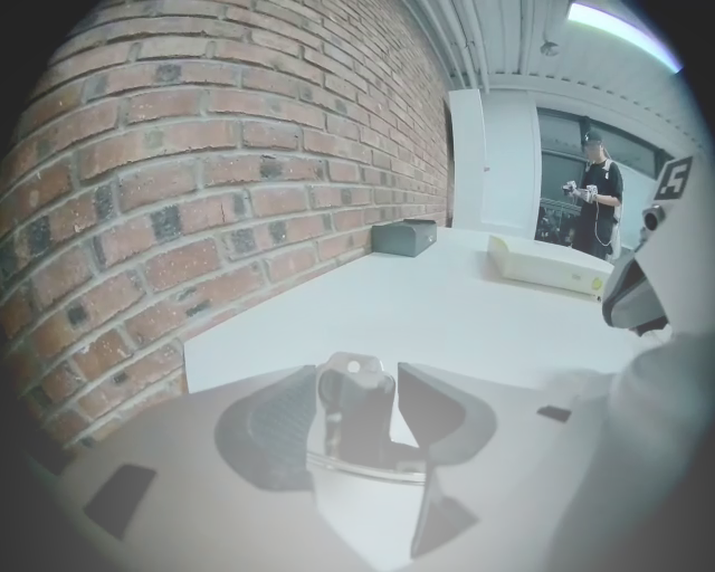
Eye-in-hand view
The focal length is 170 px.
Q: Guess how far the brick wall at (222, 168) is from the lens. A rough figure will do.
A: 0.18 meters
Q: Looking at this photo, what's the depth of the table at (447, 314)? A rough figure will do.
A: 0.22 meters
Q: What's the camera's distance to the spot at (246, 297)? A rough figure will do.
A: 0.26 meters
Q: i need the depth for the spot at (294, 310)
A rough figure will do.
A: 0.26 meters
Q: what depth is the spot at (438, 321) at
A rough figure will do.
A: 0.21 meters
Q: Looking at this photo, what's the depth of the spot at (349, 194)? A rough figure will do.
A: 0.40 meters
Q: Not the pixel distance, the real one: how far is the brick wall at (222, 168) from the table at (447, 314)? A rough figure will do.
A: 0.39 meters
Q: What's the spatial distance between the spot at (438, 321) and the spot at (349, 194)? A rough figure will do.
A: 0.36 meters
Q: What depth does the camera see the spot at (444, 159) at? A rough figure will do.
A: 1.07 meters
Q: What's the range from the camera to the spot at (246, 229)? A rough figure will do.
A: 0.23 meters
